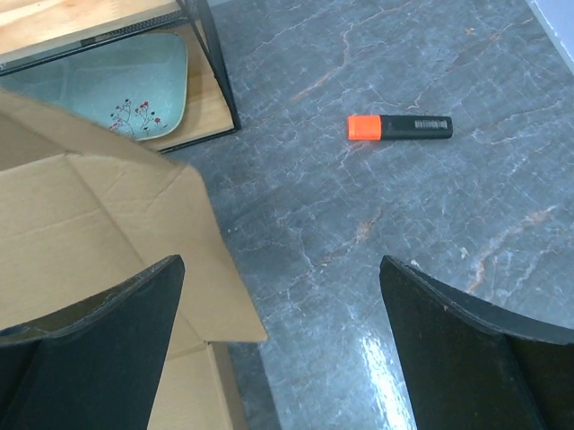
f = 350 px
check: width of the orange-capped highlighter at pixel (365, 127) < 4.6 cm? True or false?
Answer:
True.
Measure the orange-capped highlighter at pixel (365, 127) for me, longest side. Use a full sentence.
Answer:
Judging from the image, the orange-capped highlighter at pixel (365, 127) is about 10.5 cm long.
What is the direct line distance between the glazed teal tray at pixel (126, 85) and the orange-capped highlighter at pixel (365, 127)? Use a full sentence.
Answer:
The glazed teal tray at pixel (126, 85) and the orange-capped highlighter at pixel (365, 127) sit about 26.6 cm from each other.
What's the camera depth reading for the glazed teal tray at pixel (126, 85)? Use a full sentence.
Answer:
Seen from the camera, the glazed teal tray at pixel (126, 85) lies at a depth of 38.8 cm.
What's the camera depth reading for the orange-capped highlighter at pixel (365, 127)? Use a full sentence.
Answer:
The orange-capped highlighter at pixel (365, 127) appears at a camera distance of 35.8 cm.
